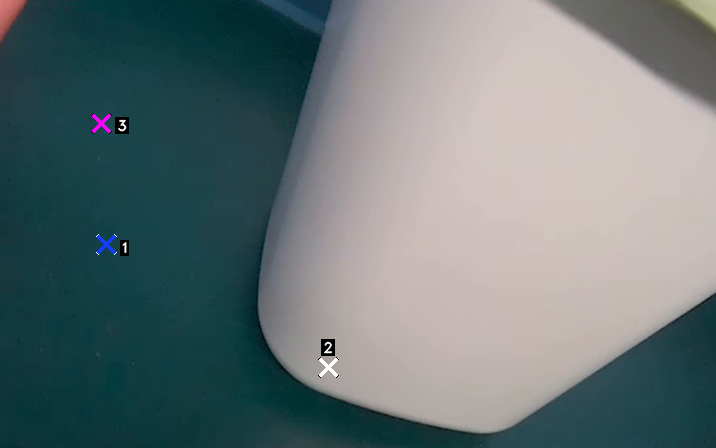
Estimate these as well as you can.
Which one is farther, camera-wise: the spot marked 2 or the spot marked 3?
The spot marked 3.
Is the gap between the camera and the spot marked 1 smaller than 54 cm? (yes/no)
Yes.
